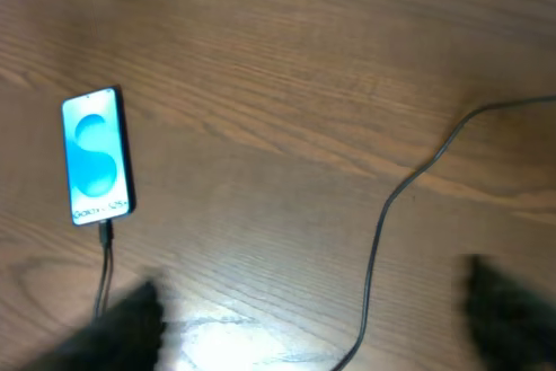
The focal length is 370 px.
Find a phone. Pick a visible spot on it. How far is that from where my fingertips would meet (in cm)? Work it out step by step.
Where the fingertips would meet: pixel (302, 300), depth ≈ 9.5 cm
Phone: pixel (102, 200), depth ≈ 41.9 cm
Ahead = object depth − fingertip depth = 41.9 − 9.5 = 32.4 cm
Right of the fingertips ≈ -23.1 cm
Down from the fingertips ≈ 0.4 cm
Distance = √(ahead² + right² + down²) = √(32.4² + (-23.1)² + 0.4²) = 39.8 cm
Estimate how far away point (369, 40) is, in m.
0.42
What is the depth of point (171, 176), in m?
0.42
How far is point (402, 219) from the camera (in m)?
0.38
